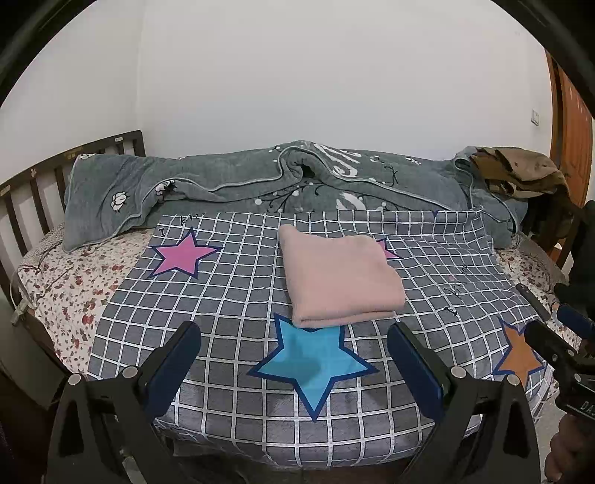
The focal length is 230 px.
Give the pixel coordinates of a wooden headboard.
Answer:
(34,186)

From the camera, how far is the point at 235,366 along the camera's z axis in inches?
11.44

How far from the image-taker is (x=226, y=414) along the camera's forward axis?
248 millimetres

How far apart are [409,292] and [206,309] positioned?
0.381 metres

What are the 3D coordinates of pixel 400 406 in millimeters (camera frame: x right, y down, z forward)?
(147, 203, 244)

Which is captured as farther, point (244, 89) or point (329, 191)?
point (244, 89)

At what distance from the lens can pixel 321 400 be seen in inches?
10.31

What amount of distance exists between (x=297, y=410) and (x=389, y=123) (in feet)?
3.485

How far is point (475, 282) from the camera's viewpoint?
1.416 ft

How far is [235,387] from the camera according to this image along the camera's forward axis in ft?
0.892

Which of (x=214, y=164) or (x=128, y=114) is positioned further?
(x=128, y=114)

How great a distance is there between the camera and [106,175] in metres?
0.560

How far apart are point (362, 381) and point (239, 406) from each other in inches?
6.74

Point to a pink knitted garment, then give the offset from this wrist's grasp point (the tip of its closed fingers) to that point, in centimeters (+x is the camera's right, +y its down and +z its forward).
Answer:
(340,277), offset (7.6, -0.4, 23.5)

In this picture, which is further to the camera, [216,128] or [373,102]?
[216,128]

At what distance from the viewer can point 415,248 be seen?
55.4 cm

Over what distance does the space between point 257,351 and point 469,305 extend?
0.415 meters

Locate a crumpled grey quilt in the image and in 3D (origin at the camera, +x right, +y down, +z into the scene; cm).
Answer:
(283,182), at (-3.2, -22.2, 64.6)

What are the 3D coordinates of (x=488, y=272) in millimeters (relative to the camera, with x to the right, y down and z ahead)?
(551, 38, 476)

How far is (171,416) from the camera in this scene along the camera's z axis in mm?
231
